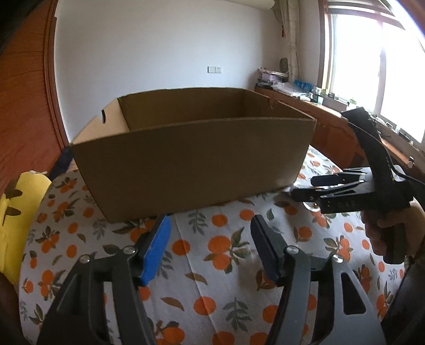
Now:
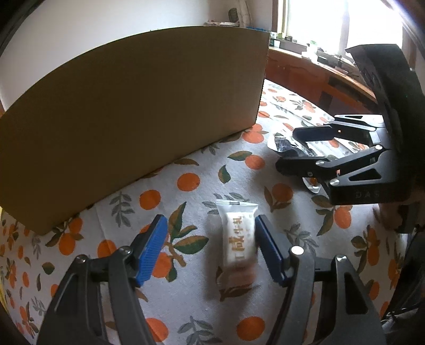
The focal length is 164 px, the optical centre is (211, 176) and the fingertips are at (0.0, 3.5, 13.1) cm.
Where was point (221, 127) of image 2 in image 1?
[271, 182]
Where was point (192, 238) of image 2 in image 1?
[245, 249]
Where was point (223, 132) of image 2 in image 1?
[272, 185]
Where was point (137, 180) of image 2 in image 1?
[210, 206]
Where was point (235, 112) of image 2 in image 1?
[284, 173]
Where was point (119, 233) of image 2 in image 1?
[194, 237]
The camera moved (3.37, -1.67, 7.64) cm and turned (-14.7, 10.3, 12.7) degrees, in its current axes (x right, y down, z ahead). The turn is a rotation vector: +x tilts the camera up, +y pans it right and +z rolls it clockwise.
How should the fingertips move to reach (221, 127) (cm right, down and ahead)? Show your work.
Match in image 1: (271, 182)
Lens distortion: too large to triangulate
Depth by eye ≈ 16.6 cm
Right of the camera = (x - centre x) · depth / focal length = (221 - 211) · 16.6 / 164 = 1.0 cm
Down from the camera = (y - centre y) · depth / focal length = (127 - 176) · 16.6 / 164 = -5.0 cm
From the fingertips = (right, down, depth) - fingertips = (1.0, -5.0, 16.6) - (0.0, 3.5, 13.1) = (1.0, -8.5, 3.5) cm
Is that point where the fingertips would close? no
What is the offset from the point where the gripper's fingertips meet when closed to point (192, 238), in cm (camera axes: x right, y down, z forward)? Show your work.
Match in image 1: (245, 249)
Lens distortion: too large to triangulate
Depth by eye ≈ 11.6 cm
Right of the camera ≈ -1.4 cm
Down from the camera ≈ 4.7 cm
From the fingertips = (right, down, depth) - fingertips = (-1.4, 4.7, 11.6) - (0.0, 3.5, 13.1) = (-1.4, 1.2, -1.5) cm
Is that point where the fingertips would close? yes
